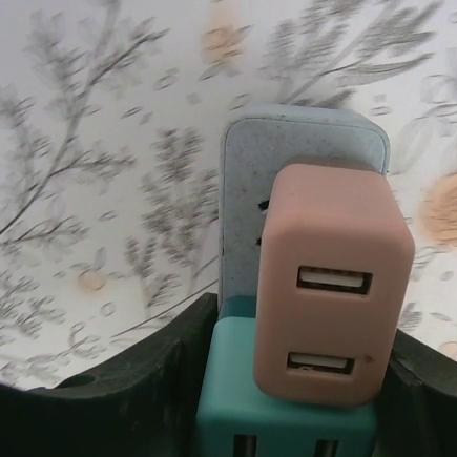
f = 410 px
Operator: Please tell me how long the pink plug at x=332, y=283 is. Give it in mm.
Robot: It comes to about 52mm.
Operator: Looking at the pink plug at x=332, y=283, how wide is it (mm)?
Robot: I'd estimate 27mm.
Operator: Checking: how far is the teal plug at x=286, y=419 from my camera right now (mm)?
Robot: Approximately 88mm.
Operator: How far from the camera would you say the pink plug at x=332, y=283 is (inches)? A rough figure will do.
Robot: The pink plug at x=332, y=283 sits about 3in away.
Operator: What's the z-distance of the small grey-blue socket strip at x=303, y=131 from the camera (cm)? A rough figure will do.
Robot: About 10cm from the camera.
